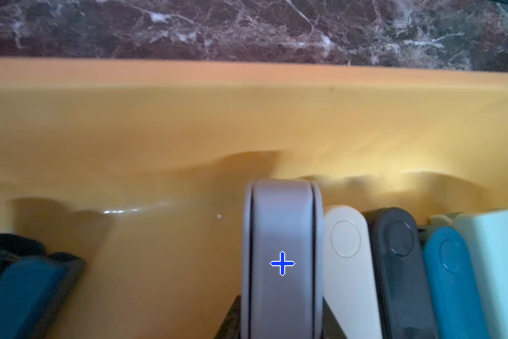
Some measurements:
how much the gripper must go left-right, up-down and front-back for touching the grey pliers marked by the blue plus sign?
0.1 cm right, 3.5 cm up and 1.1 cm back.
